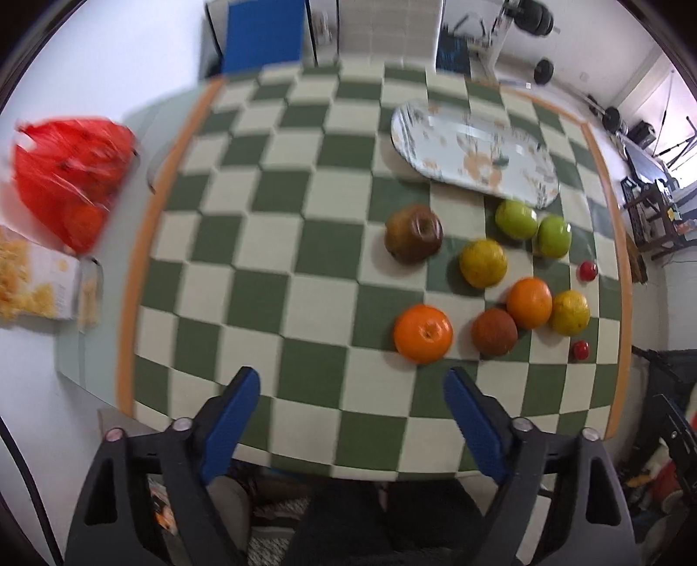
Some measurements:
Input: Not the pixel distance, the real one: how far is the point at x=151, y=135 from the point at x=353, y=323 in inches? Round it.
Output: 22 inches
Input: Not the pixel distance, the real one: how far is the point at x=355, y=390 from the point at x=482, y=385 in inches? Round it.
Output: 6 inches
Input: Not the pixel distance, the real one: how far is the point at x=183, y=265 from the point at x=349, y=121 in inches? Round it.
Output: 13 inches
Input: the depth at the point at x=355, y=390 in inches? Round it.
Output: 11 inches
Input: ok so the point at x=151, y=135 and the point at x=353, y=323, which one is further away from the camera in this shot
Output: the point at x=151, y=135
